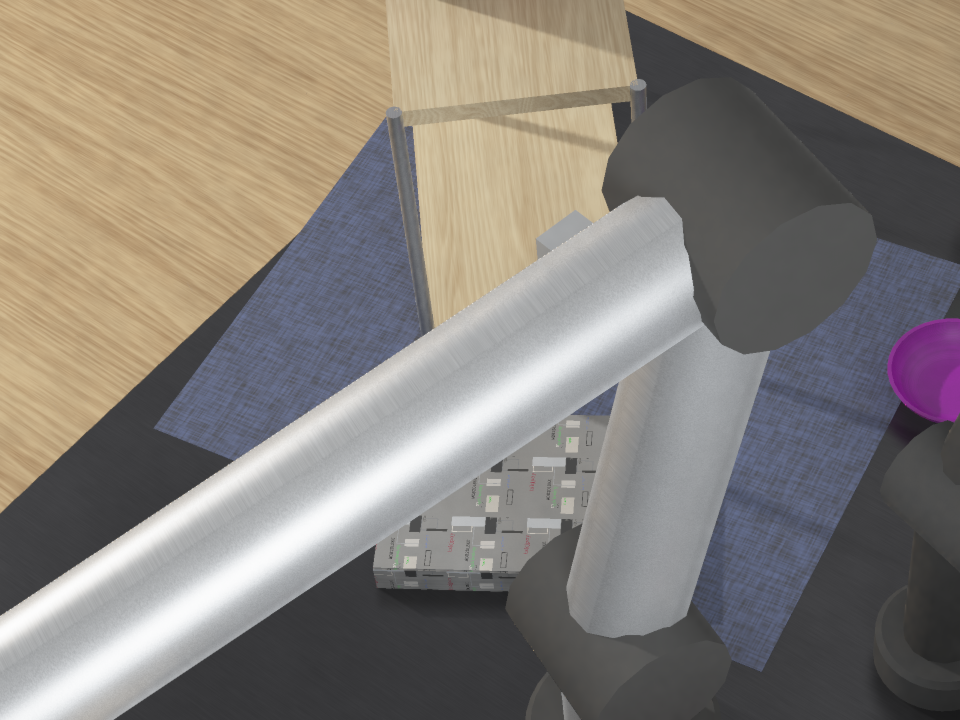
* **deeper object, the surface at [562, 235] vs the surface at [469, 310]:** surface at [562, 235]
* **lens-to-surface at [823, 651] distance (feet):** 5.1
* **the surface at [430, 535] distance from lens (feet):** 5.3
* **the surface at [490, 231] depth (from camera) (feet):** 5.9
